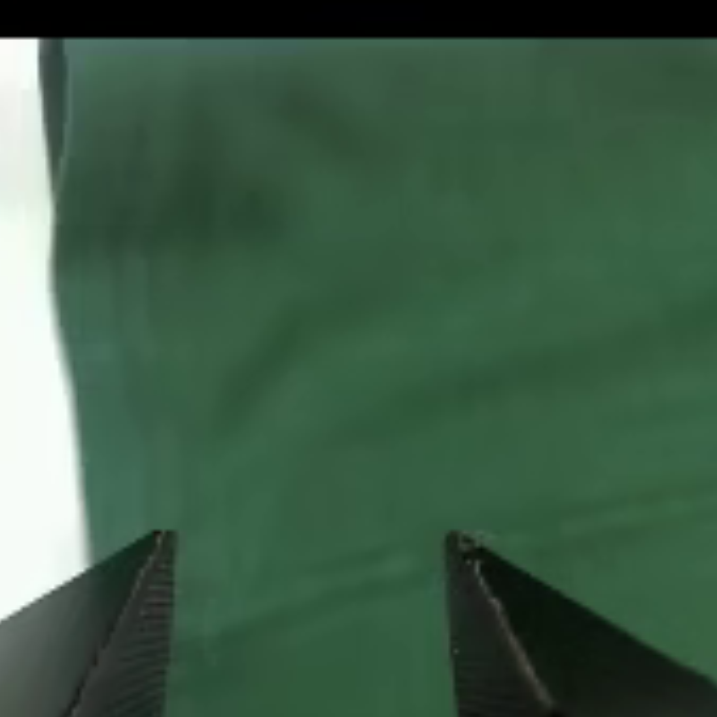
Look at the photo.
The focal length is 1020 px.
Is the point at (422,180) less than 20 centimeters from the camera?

nope

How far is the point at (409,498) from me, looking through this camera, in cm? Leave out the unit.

25.0

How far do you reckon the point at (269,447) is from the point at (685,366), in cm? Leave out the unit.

11.6

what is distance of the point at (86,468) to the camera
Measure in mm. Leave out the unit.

220

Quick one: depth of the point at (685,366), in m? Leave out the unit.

0.274

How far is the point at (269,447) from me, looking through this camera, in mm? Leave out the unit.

234

